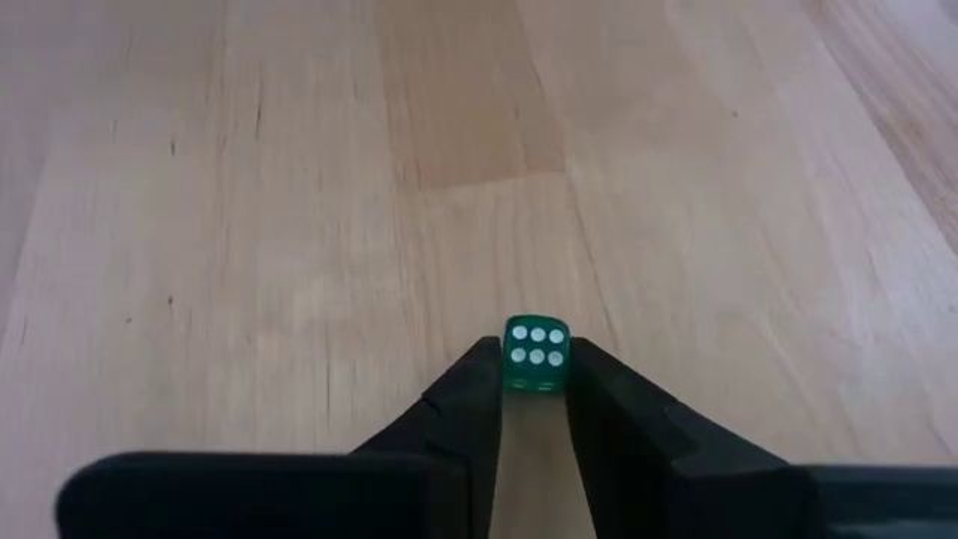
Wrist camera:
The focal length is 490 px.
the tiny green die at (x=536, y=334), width 1.3 centimeters
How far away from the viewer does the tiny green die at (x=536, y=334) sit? 10.0 centimeters
